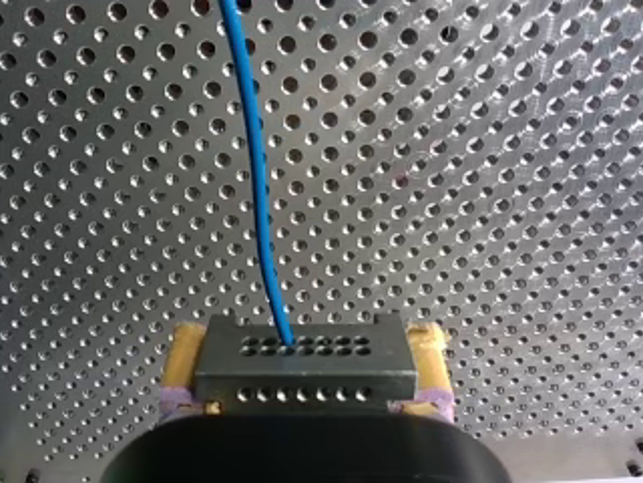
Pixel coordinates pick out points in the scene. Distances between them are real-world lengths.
As the crow flies, point x=135, y=23 to point x=501, y=312 is 11 inches.
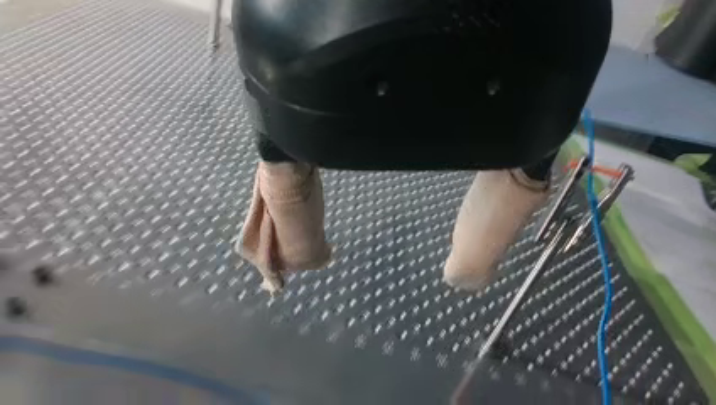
As the crow flies, point x=164, y=267 to the thin clip post located at x=568, y=188 is 11 inches.
